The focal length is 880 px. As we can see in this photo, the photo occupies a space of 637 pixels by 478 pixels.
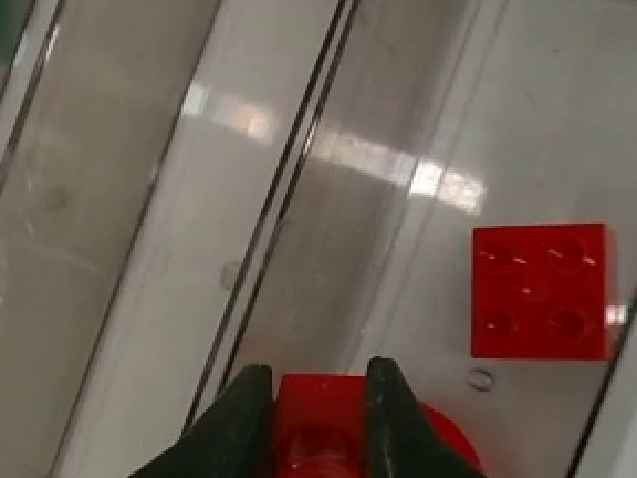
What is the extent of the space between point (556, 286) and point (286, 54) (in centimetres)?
11.4

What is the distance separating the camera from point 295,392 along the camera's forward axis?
0.451 ft

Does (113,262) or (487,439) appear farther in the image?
(113,262)

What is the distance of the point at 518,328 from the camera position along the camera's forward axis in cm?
20.3

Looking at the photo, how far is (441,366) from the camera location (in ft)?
0.754

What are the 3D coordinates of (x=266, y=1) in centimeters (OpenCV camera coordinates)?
(-1.6, -7.3, 27.2)

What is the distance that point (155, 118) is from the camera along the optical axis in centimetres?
27.4

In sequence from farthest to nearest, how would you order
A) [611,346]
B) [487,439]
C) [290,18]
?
[290,18] > [487,439] > [611,346]

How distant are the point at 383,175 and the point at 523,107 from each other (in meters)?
0.041

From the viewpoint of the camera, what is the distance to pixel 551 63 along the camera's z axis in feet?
0.749

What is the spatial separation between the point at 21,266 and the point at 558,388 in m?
0.147

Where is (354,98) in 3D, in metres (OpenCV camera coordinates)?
(0.009, -0.032, 0.204)

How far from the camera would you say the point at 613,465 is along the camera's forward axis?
207 mm

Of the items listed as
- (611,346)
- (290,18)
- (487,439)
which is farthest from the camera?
(290,18)

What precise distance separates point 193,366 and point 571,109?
132 millimetres

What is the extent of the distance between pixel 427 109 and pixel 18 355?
0.136m

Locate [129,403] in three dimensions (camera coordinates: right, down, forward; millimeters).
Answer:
(-59, 52, 274)

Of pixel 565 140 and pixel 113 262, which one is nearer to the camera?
pixel 565 140

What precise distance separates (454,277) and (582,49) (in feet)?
0.222

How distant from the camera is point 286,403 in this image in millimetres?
135

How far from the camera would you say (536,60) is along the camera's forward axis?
0.755 ft

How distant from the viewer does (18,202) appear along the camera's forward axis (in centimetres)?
23.3

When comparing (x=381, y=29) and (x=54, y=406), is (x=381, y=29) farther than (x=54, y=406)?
No
